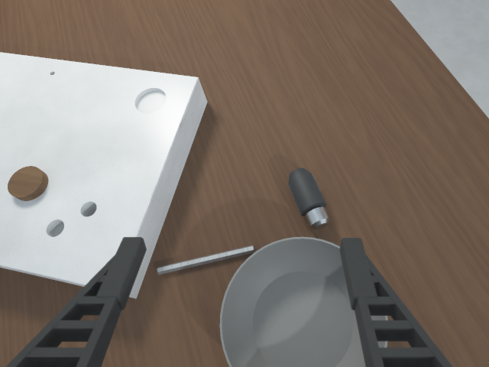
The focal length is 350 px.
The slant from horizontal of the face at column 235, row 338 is 60°.
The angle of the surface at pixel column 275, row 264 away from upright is 40°.
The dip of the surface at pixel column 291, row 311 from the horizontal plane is 0°.
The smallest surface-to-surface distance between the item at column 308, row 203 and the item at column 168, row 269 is 42 mm.
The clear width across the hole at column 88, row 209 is 11 mm.
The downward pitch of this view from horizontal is 63°.
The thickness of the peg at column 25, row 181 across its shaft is 25 mm.
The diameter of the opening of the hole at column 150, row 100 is 26 mm.
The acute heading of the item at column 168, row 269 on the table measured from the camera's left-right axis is 10°.
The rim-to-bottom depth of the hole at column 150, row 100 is 4 mm.
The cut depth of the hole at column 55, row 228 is 9 mm.
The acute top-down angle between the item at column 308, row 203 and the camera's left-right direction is 72°.
